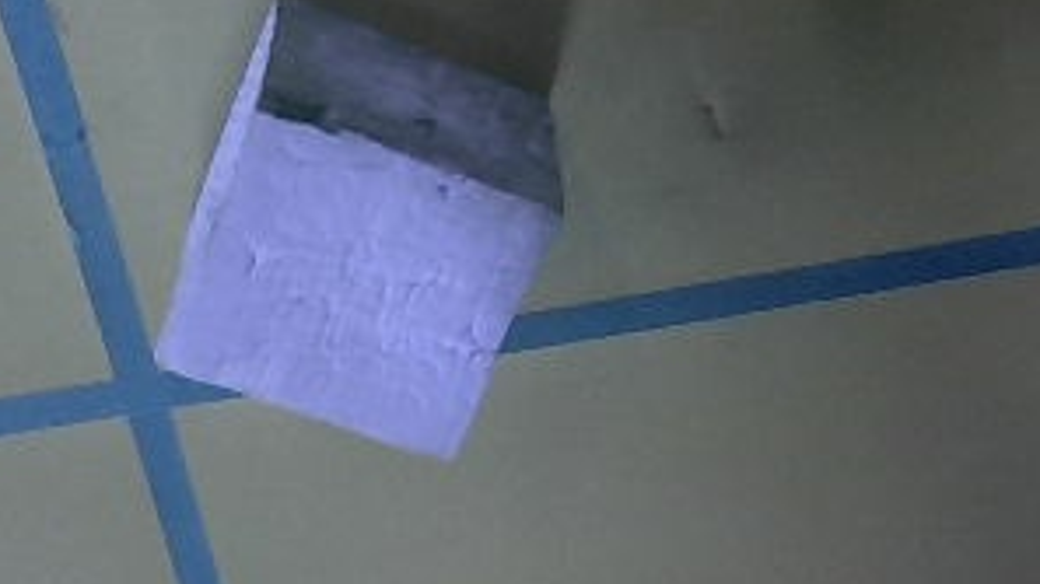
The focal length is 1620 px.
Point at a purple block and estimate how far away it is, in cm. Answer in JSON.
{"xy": [365, 264], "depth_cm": 29.6}
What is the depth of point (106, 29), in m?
0.336
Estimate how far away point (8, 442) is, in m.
0.375
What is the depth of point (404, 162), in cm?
28.7
